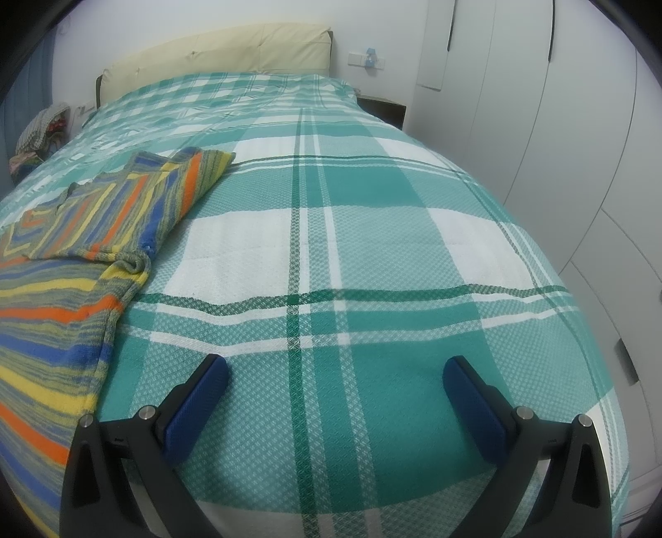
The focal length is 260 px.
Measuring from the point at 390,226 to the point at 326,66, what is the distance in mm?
1560

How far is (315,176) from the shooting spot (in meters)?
0.201

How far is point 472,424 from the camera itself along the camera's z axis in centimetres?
6.9

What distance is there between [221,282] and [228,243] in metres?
0.031

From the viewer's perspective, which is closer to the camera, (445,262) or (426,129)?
(445,262)

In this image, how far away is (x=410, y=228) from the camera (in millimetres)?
161

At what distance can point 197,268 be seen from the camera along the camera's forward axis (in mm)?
128

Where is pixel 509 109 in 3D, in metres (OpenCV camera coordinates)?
(0.734, -0.725, 0.681)

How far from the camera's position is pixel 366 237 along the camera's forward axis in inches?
5.99

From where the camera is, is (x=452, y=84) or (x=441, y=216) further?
(x=452, y=84)

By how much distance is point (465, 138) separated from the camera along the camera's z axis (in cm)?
101.5

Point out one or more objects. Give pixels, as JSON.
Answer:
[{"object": "cream headboard", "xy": [224, 50]}]

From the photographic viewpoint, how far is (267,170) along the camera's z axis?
20.8cm

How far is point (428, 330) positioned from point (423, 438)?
5.1 cm

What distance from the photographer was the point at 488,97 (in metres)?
0.774

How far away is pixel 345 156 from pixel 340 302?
0.181 metres

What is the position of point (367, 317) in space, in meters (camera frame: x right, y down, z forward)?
(0.015, 0.016, 0.114)

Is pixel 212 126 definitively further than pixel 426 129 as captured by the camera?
No
